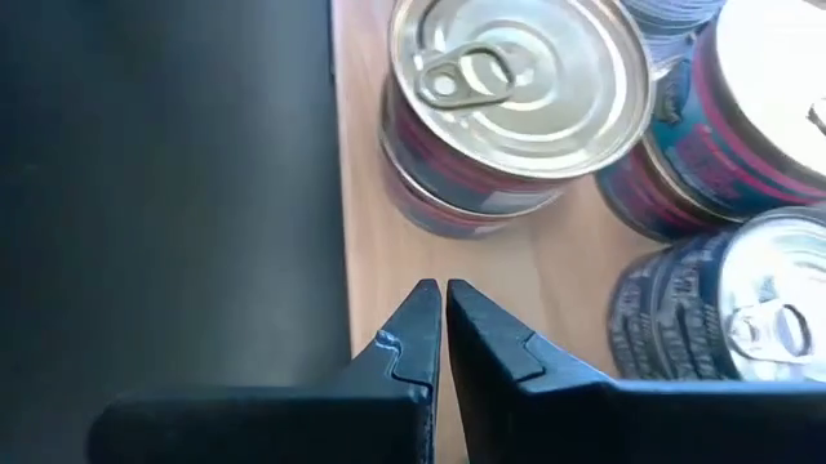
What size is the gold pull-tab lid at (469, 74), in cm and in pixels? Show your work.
Real span ~ 3.1 cm
Endpoints: (417, 82), (511, 69)
Span in pixels = sqrt((511 - 417)**2 + (82 - 69)**2) = 95 px
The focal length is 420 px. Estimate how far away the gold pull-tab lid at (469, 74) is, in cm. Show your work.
Depth = focal length * real span / span in pixels = 420 * 3.1 / 95 = 13.7 cm
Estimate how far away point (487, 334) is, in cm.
7.4
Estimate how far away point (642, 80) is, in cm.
13.9
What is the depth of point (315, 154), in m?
0.211
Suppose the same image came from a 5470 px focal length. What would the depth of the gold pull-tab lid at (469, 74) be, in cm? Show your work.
Depth = focal length * real span / span in pixels = 5470 * 3.1 / 95 = 178.5 cm
